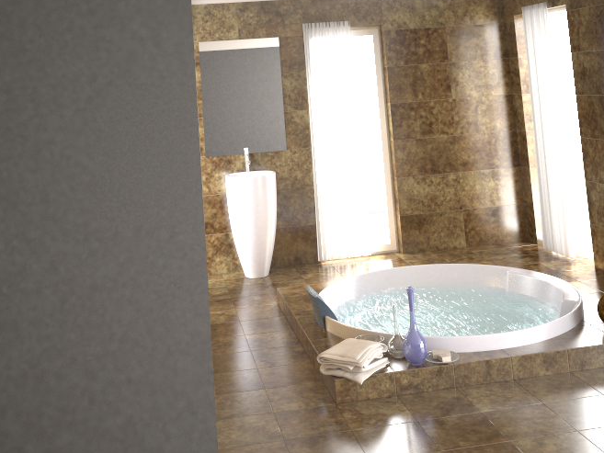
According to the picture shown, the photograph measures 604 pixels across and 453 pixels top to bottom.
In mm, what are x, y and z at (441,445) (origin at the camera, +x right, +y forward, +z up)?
(639, 4127, -960)

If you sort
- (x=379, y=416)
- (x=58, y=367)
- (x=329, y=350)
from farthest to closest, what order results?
(x=329, y=350) > (x=379, y=416) > (x=58, y=367)

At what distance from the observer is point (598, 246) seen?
273 inches

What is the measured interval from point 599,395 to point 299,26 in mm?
4257

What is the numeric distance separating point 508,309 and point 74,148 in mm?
3398

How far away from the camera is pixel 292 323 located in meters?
5.92

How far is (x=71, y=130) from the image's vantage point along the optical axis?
358cm

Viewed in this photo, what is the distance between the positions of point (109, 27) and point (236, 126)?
3.99 meters

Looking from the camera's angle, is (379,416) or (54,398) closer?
(54,398)

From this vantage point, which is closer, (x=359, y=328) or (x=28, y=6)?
(x=28, y=6)

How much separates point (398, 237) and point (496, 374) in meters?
3.34

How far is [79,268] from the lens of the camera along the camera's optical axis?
3.68 metres

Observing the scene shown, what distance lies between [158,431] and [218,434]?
0.58 metres

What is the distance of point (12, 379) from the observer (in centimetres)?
371

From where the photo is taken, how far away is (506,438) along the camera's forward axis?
4.15 metres

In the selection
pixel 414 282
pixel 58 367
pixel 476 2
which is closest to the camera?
pixel 58 367

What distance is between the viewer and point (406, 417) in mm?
4440

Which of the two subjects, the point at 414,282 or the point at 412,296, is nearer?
the point at 412,296

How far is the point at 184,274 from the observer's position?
3775 mm

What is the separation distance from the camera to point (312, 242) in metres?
7.82

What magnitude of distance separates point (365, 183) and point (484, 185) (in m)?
2.64

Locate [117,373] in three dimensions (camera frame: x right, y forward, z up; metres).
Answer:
(-0.82, 3.79, -0.62)

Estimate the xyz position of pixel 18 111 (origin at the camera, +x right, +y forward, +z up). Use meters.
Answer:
(-1.27, 3.52, 0.49)
